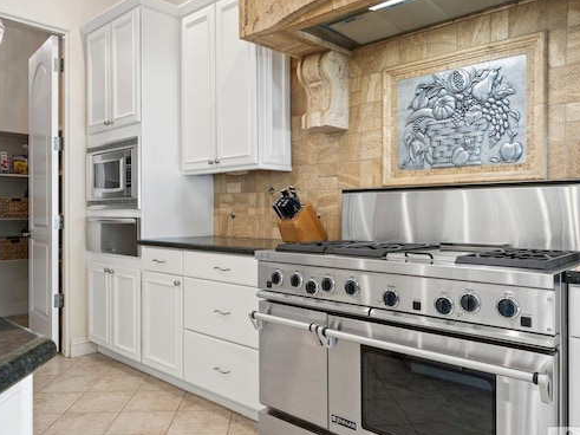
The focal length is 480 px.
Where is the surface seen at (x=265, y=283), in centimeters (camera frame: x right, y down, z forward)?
(-12, 31, 226)

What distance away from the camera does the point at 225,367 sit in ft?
8.33

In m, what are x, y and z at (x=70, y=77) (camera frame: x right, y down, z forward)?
(-1.66, -1.06, 3.61)

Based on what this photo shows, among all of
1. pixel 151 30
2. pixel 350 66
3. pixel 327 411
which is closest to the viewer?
pixel 327 411

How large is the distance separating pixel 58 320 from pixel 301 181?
2170 millimetres

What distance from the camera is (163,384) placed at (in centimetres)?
302

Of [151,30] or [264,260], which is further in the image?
[151,30]

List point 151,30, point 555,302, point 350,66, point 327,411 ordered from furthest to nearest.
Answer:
point 151,30
point 350,66
point 327,411
point 555,302

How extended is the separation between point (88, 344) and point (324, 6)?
3.01 metres

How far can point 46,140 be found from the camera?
142 inches

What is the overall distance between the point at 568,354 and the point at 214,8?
8.64 ft

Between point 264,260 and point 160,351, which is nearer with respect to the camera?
point 264,260

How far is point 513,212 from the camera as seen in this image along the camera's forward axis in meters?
2.05

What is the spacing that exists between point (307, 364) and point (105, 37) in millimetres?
2757

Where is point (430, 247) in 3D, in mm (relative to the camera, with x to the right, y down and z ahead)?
(616, 131, 2108)

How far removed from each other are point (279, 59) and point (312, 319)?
5.32ft

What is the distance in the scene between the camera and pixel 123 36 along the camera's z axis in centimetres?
329

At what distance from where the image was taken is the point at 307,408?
2.06m

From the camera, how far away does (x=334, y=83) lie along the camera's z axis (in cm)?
262

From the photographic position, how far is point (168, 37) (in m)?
3.29

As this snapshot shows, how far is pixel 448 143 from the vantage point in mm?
2282

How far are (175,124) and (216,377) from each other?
1.72 m

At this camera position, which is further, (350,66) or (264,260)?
(350,66)
